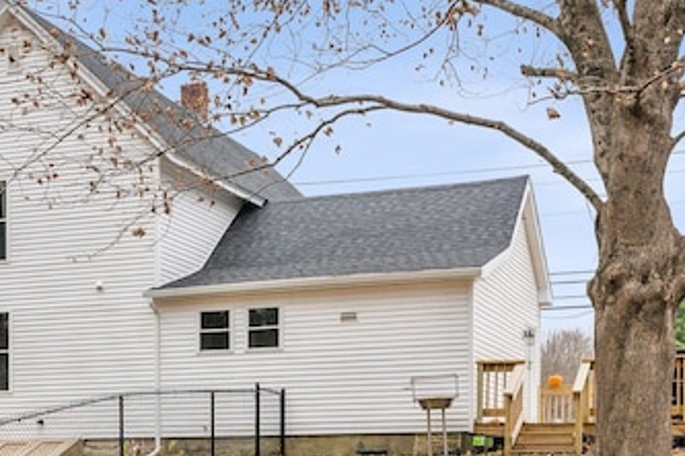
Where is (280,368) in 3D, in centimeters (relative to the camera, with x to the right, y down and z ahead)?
(-104, 235, 2078)

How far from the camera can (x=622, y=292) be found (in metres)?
10.3

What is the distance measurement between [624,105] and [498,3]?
5.27 feet

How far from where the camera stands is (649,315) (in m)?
10.2

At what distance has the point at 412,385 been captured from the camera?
2000 centimetres

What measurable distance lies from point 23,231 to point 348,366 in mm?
6351

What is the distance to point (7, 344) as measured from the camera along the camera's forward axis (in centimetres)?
2174

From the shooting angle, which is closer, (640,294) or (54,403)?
(640,294)

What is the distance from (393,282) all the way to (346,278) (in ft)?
2.48

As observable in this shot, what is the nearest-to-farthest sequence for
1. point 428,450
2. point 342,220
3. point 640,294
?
point 640,294 → point 428,450 → point 342,220

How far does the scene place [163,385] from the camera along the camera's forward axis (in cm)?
2112

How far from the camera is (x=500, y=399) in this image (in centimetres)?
2051

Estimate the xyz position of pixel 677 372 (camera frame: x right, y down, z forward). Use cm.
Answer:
(486, 211, 1875)

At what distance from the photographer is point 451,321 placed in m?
19.9

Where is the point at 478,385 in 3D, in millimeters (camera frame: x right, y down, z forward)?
(2116, 2473, 19910)

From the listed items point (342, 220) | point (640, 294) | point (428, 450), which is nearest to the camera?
point (640, 294)

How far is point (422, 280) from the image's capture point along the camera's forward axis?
20.0 m

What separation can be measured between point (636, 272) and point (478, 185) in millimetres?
13508

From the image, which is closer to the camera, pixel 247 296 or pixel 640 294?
pixel 640 294

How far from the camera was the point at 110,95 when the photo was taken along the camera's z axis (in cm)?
1079

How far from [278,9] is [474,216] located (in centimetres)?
1141

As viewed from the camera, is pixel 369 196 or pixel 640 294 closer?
pixel 640 294

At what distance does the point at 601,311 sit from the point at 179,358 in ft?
38.8
